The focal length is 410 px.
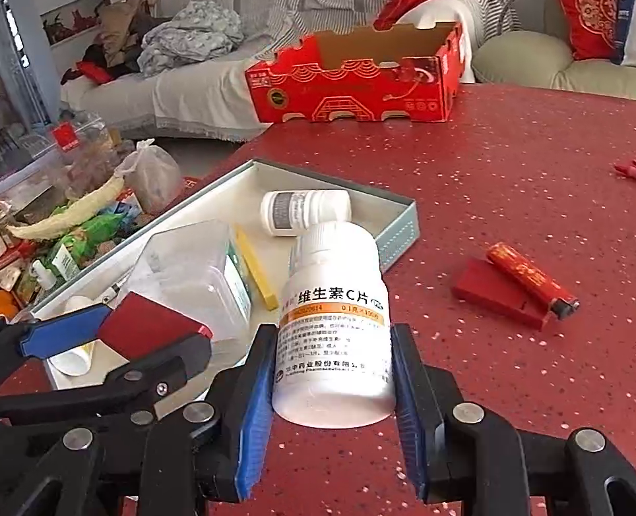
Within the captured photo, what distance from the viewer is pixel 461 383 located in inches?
8.67

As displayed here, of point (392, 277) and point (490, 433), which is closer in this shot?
point (490, 433)

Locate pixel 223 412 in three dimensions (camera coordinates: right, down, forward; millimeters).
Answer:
(-20, 33, 80)

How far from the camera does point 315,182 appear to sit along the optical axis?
14.98 inches

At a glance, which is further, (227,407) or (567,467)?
(227,407)

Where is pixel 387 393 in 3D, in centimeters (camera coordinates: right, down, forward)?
(1.7, 3.3, 9.4)

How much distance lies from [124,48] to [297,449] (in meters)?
2.684

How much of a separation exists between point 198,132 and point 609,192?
1695mm

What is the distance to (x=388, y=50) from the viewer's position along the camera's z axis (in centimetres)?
66.4

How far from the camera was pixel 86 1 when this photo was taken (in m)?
3.448

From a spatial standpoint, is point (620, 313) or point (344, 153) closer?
point (620, 313)

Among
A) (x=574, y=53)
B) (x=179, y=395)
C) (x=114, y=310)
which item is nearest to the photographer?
(x=114, y=310)

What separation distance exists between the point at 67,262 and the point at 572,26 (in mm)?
1469

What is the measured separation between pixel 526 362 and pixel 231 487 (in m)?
0.208

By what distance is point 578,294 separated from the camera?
24.1 centimetres

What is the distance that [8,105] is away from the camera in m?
3.663

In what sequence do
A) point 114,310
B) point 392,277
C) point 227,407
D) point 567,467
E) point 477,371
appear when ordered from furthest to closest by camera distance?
point 392,277, point 477,371, point 114,310, point 227,407, point 567,467

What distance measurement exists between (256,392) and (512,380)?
18.3cm

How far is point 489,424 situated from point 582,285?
0.769ft

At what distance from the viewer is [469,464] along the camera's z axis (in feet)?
0.214

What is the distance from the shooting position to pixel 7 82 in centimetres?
355.2

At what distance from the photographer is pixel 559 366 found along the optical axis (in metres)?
0.208

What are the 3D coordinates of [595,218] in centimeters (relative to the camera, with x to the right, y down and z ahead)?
(23.9, -3.1, 29.1)
